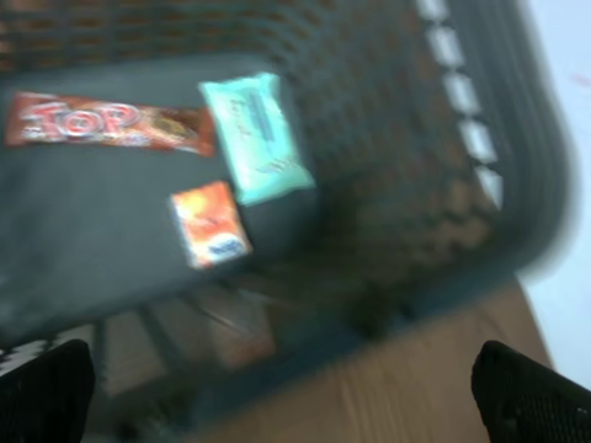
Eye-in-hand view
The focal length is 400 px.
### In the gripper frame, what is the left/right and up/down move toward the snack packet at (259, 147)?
left by 2.2 centimeters, down by 4.3 centimeters

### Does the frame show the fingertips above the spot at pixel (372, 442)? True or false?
true

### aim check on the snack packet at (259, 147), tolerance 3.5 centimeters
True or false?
false

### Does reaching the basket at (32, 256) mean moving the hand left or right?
left

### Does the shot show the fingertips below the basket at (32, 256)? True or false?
true

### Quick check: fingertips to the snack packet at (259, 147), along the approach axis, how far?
34.4 centimeters

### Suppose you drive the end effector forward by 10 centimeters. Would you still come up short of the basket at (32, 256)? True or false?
true

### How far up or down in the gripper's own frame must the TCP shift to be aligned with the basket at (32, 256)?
down by 10.6 centimeters

